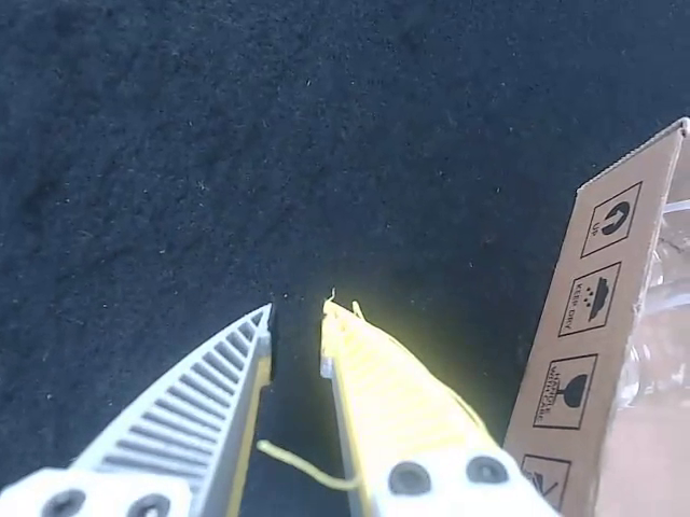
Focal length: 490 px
(1) Estimate the distance that separates the surface at (598, 294) and the surface at (85, 149). [cm] Roughly is fine.
Solution: Around 17 centimeters, point to point.
(2) Need depth of the surface at (381, 416) from the camera. [cm] Roughly is fine.
Solution: The depth is 9 centimeters.
(3) Am I right that the surface at (598, 294) is closer to the camera than the surface at (219, 42), or not? True or false?
Solution: true
(4) Now determine: the surface at (85, 149) or the surface at (609, 37), which is farther from the camera?
Solution: That's the surface at (609, 37).
(5) Camera distance of the surface at (125, 393) in cm? Roughly is fine.
Solution: Close to 15 centimeters.
(6) the depth at the surface at (80, 373) in cm? Roughly is fine.
Solution: Maybe 14 centimeters.
(7) what is distance between the surface at (125, 393) and the surface at (381, 416)
[cm] Roughly is fine.
Solution: 9 centimeters or so.
